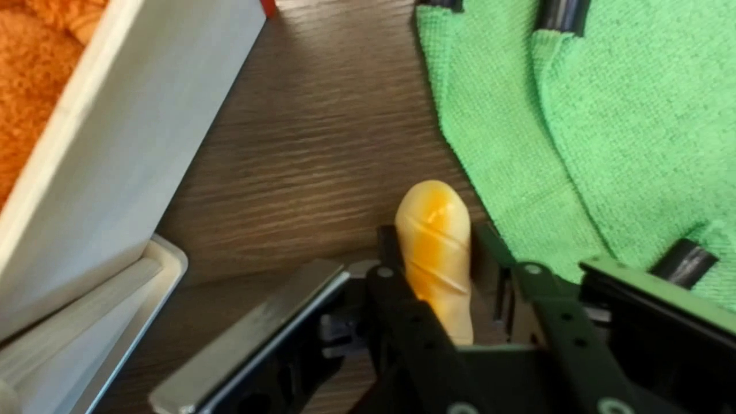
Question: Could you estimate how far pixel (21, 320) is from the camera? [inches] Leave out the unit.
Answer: 4.4

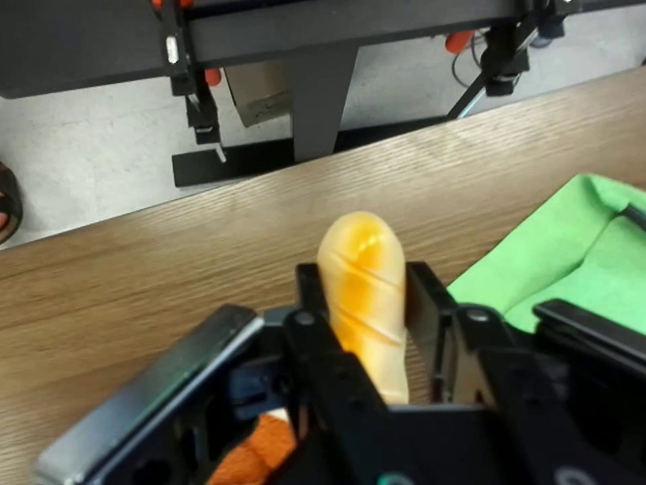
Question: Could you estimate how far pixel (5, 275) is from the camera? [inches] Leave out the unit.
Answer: 14.0

